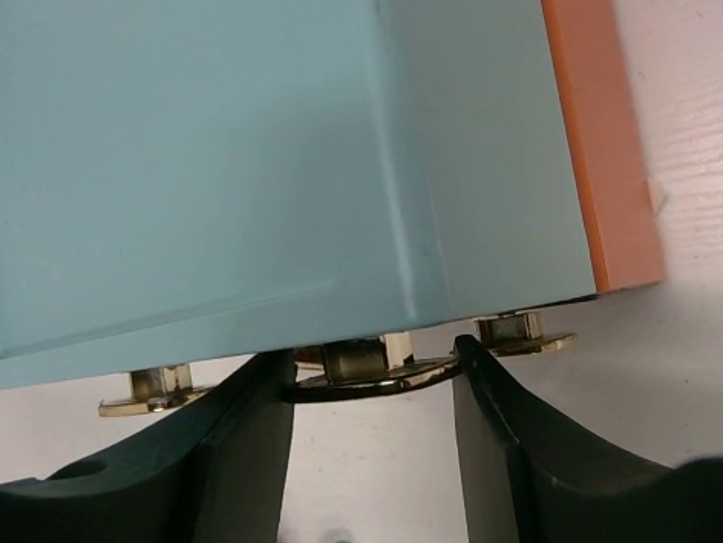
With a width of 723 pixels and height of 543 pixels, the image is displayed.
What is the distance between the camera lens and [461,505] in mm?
246

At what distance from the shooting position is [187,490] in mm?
76

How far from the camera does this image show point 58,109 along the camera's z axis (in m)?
0.149

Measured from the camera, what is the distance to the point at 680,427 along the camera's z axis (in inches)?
7.55

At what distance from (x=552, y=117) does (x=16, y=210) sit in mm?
138

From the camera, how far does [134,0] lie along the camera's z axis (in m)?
0.126

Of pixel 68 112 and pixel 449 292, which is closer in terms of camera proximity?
pixel 449 292

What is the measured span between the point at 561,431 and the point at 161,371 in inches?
4.68

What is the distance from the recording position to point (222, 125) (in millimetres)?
108

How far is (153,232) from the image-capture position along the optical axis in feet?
0.402

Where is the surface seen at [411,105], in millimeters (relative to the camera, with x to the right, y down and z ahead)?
(7, -23, 84)

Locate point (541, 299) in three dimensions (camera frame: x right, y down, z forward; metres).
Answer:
(0.032, 0.005, 0.107)

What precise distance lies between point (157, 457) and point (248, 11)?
0.072m

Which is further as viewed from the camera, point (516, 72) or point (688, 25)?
point (688, 25)

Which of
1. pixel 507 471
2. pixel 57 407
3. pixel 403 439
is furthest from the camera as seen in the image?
pixel 57 407

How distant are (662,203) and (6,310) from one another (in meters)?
0.200

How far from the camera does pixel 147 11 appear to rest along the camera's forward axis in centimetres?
12.3

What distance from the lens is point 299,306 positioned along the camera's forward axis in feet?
0.310

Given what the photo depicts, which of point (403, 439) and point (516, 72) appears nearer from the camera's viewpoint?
point (516, 72)

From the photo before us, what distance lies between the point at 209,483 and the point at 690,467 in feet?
0.211

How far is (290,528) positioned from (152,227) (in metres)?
0.236

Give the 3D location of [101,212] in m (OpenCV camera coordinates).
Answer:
(-0.057, -0.013, 0.136)

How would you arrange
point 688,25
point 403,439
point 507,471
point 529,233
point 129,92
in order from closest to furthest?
1. point 507,471
2. point 529,233
3. point 129,92
4. point 688,25
5. point 403,439
